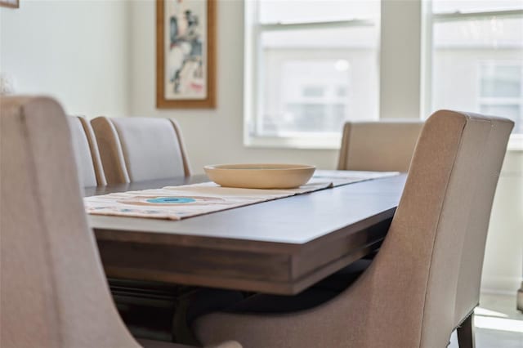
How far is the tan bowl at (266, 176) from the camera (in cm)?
194.8
